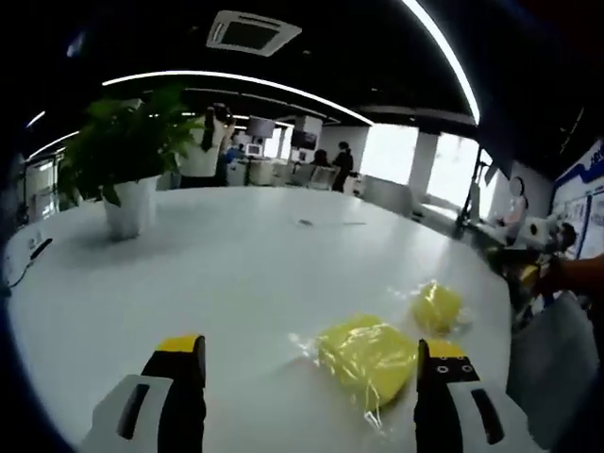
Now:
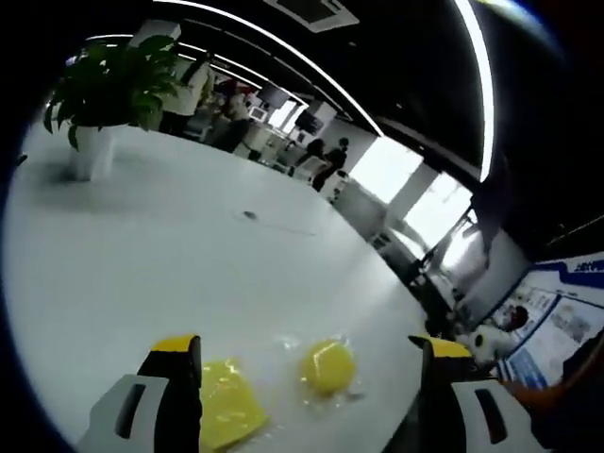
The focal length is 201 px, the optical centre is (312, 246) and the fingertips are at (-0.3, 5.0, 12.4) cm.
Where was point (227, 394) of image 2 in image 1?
[379, 341]
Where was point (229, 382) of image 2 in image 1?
[371, 332]
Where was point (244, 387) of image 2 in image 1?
[391, 330]
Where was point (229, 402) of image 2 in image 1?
[383, 347]
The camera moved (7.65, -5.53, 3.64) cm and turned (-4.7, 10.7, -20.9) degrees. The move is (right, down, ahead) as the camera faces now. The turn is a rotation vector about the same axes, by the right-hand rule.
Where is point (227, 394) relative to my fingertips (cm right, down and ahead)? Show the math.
In image 1: (379, 341)
Lens distortion: too large to triangulate
Estimated depth ≈ 13.5 cm
Right of the camera ≈ -7.8 cm
Down from the camera ≈ 13.7 cm
From the fingertips = (right, down, depth) - fingertips = (-7.8, 13.7, 13.5) - (-0.3, 5.0, 12.4) = (-7.5, 8.7, 1.1) cm
Would closing now pinch that exact spot? no
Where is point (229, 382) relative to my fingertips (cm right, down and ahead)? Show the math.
In image 1: (371, 332)
Lens distortion: too large to triangulate
Estimated depth ≈ 14.7 cm
Right of the camera ≈ -7.9 cm
Down from the camera ≈ 13.0 cm
From the fingertips = (right, down, depth) - fingertips = (-7.9, 13.0, 14.7) - (-0.3, 5.0, 12.4) = (-7.6, 8.0, 2.3) cm
Would closing now pinch that exact spot? no
